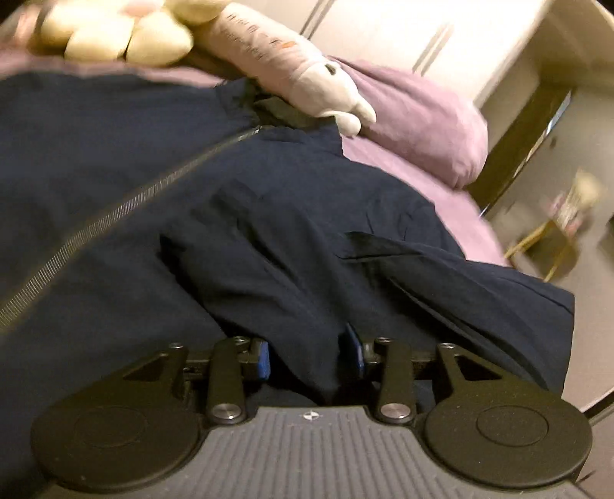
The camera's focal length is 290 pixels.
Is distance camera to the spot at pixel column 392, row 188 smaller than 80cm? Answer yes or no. yes
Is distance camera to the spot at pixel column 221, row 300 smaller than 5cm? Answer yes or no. no
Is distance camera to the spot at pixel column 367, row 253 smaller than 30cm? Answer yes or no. yes
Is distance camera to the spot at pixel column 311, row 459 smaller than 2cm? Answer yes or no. no
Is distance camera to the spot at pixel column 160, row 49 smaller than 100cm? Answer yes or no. yes
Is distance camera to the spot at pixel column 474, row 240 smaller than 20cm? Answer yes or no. no
